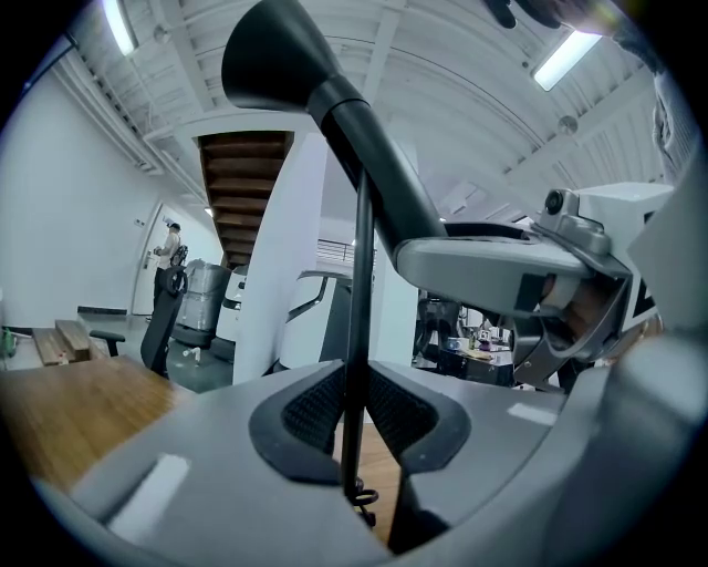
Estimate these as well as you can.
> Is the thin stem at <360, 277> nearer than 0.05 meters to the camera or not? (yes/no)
No.
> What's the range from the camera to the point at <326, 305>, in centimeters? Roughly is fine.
129 centimeters.
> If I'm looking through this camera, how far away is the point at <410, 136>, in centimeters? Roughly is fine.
119 centimeters.
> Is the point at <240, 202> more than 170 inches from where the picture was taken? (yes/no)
No.
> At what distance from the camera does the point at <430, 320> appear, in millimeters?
1847 millimeters.
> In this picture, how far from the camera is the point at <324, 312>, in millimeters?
1280 millimeters.
